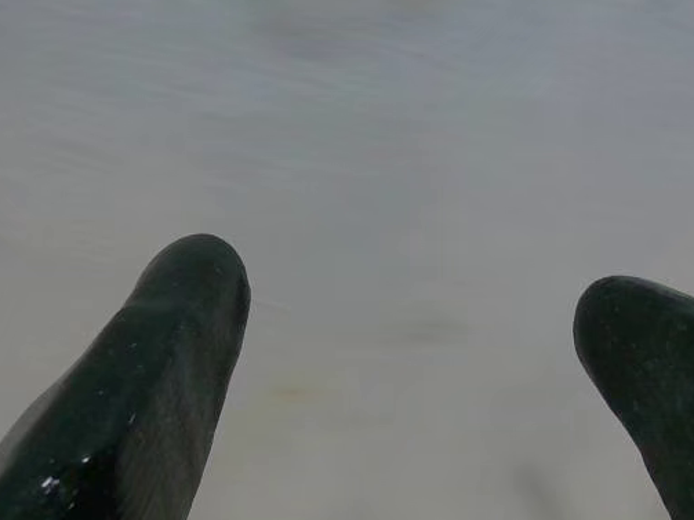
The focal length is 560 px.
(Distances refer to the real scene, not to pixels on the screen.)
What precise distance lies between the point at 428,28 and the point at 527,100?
64 millimetres

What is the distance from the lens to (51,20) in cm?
17.8

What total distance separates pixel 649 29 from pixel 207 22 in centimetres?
19.8

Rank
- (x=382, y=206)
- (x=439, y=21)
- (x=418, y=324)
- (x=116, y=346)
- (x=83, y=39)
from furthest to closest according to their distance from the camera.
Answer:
(x=418, y=324) → (x=382, y=206) → (x=439, y=21) → (x=83, y=39) → (x=116, y=346)

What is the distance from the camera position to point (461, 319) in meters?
0.334

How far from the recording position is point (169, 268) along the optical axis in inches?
3.52

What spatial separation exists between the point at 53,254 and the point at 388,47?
153mm

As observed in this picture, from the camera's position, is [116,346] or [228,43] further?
[228,43]

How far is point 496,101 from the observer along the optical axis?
0.250 m

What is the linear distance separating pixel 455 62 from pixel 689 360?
0.187 metres

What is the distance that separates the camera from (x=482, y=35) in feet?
0.750

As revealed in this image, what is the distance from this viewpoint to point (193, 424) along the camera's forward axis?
0.076 meters

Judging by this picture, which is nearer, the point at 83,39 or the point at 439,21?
the point at 83,39

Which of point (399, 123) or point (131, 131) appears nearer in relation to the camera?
point (131, 131)

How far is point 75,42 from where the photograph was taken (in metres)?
0.183

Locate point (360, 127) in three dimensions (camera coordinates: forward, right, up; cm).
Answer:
(23.8, 0.6, 5.6)

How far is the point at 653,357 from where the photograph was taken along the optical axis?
80 millimetres

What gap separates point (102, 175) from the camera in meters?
0.213

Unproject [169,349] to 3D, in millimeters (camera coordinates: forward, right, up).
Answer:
(69, -21, -11)

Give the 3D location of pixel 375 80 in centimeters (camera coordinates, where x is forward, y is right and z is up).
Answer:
(22.7, 1.2, 7.3)

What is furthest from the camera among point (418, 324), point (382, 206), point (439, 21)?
point (418, 324)

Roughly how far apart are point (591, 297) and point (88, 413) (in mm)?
81

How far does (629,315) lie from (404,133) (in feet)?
0.564
